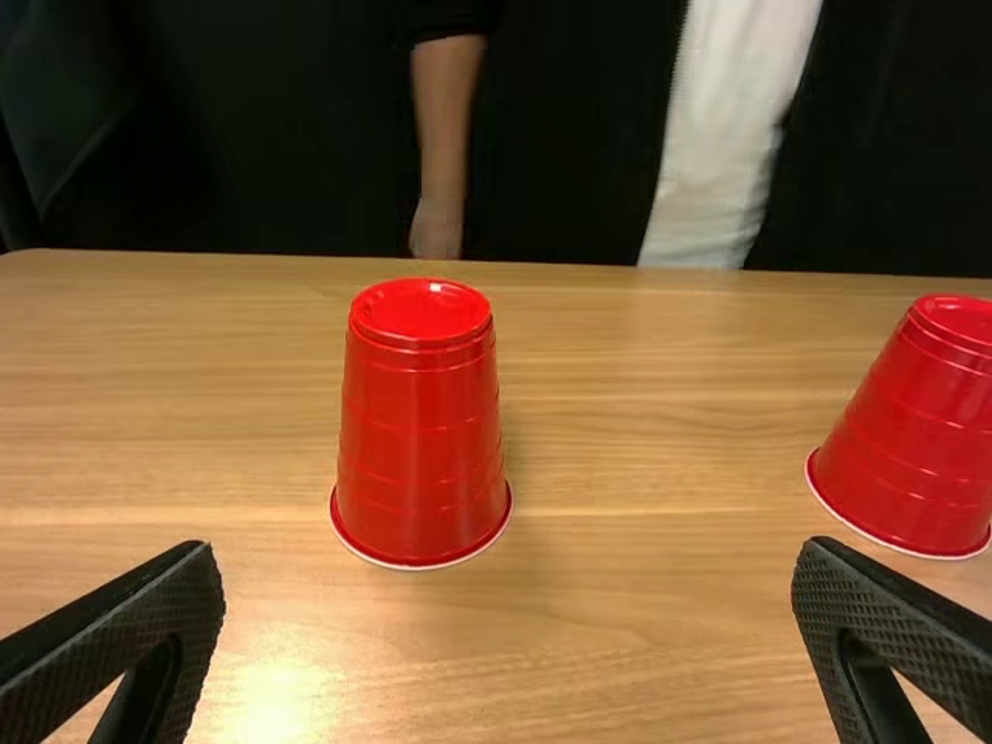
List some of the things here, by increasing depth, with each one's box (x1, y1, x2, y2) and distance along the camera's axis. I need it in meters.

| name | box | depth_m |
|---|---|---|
| red plastic cup | [330, 277, 512, 570] | 0.268 |
| red plastic cup | [806, 296, 992, 560] | 0.301 |

